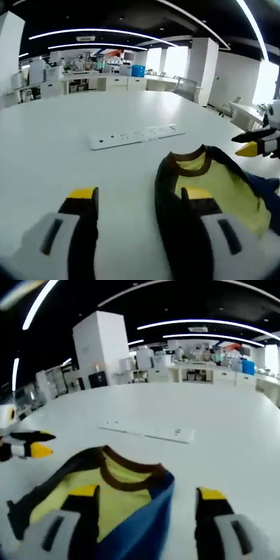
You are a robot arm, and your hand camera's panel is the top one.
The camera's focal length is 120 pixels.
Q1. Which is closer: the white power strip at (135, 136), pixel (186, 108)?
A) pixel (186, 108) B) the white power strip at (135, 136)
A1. B) the white power strip at (135, 136)

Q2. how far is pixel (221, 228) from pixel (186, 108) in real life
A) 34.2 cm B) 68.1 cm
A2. B) 68.1 cm

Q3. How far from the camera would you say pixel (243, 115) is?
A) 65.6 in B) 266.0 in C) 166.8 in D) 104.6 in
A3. A) 65.6 in

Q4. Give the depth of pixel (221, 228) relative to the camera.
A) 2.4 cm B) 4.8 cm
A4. B) 4.8 cm

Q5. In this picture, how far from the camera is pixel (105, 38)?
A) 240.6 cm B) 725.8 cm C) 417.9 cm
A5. C) 417.9 cm

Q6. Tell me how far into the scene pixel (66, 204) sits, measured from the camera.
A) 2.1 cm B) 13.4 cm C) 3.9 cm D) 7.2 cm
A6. D) 7.2 cm

